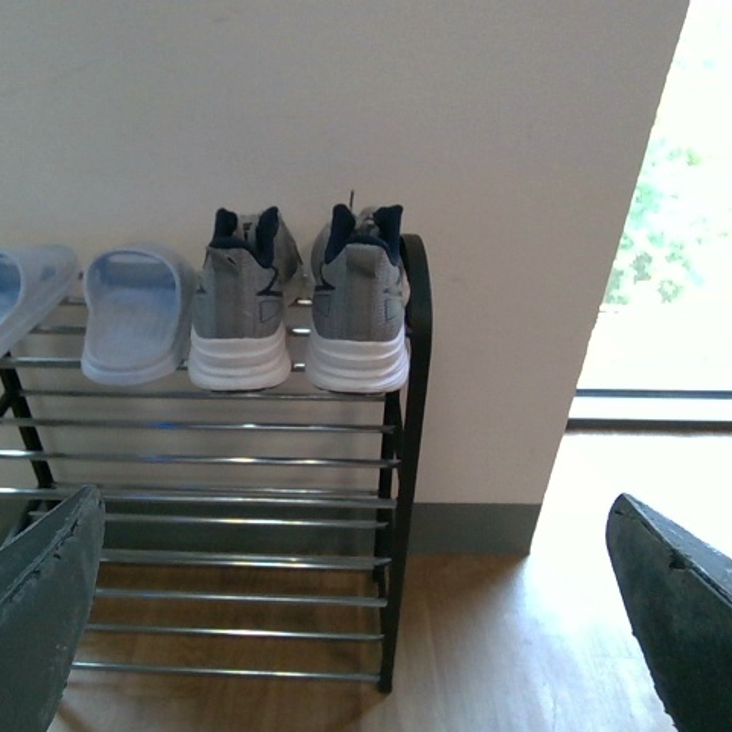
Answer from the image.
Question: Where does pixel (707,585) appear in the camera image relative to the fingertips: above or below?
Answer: below

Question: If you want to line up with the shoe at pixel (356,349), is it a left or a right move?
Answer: right

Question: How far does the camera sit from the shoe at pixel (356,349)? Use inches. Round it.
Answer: 17

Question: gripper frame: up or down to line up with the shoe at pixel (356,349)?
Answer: down

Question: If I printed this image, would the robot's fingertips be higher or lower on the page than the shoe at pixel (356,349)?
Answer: lower

